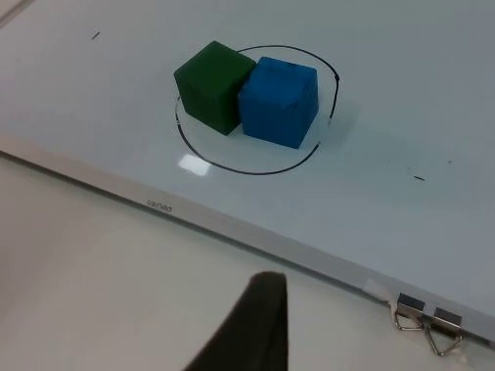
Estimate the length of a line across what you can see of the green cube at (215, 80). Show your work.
Actual size ≈ 6.5 cm
Opposite edges: (196, 118), (231, 50)
Size in pixels = √((231 - 196)² + (118 - 50)²) = 76 px
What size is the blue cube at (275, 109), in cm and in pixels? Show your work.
Actual size ≈ 6.6 cm
Opposite edges: (268, 140), (288, 62)
Size in pixels = √((288 - 268)² + (140 - 62)²) = 81 px
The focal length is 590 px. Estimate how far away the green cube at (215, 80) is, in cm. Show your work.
Distance from the camera = focal length × actual size / size in pixels = 590 × 6.5 / 76 = 50.5 cm
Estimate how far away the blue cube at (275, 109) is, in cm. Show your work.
Distance from the camera = focal length × actual size / size in pixels = 590 × 6.6 / 81 = 48.1 cm
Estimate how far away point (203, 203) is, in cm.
46.0
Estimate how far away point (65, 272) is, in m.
0.43
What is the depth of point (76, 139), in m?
0.51
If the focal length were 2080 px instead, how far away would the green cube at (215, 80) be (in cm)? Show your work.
Distance from the camera = focal length × actual size / size in pixels = 2080 × 6.5 / 76 = 177.9 cm
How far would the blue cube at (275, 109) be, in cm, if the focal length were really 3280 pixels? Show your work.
Distance from the camera = focal length × actual size / size in pixels = 3280 × 6.6 / 81 = 267.3 cm
